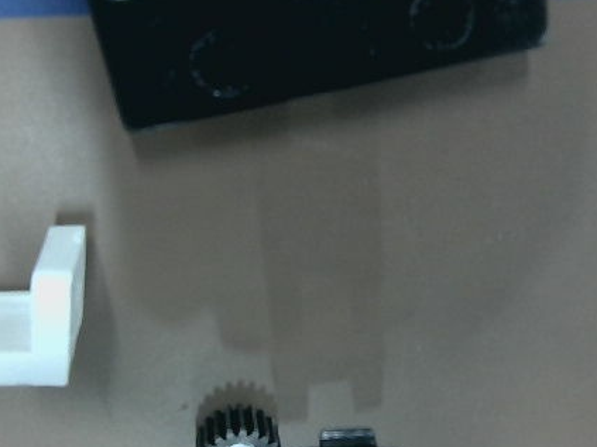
**Would you say the surface at [473, 52] or the surface at [583, 298] is farther from the camera?**
the surface at [583, 298]

**Which is nearest the camera out of the surface at [387, 429] and the surface at [411, 130]?**
the surface at [411, 130]

**If I drew a straight line from the surface at [387, 429] to the surface at [525, 10], how long would it be?**
10.8 centimeters

**Estimate the distance between the camera and the surface at [525, 10].**
13.4 centimeters

